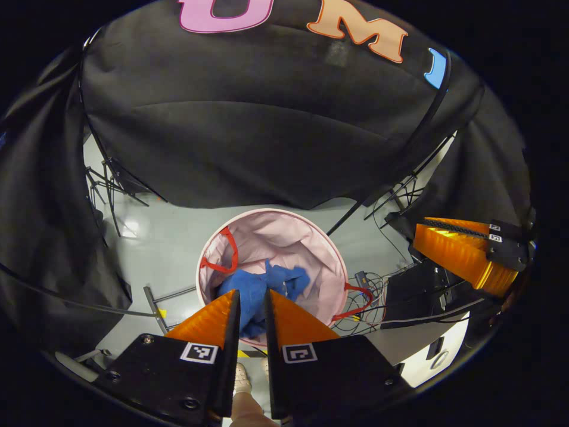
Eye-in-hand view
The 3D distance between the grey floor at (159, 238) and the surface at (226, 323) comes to 91.2 centimeters.
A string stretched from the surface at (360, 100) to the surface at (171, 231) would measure 101.7 centimeters.
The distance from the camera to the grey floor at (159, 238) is 80.1 centimeters.
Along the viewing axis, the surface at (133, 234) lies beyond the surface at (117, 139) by 31.7 centimeters.
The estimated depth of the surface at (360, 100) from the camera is 45.6 centimeters.
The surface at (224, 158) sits 63.3 centimeters from the camera.
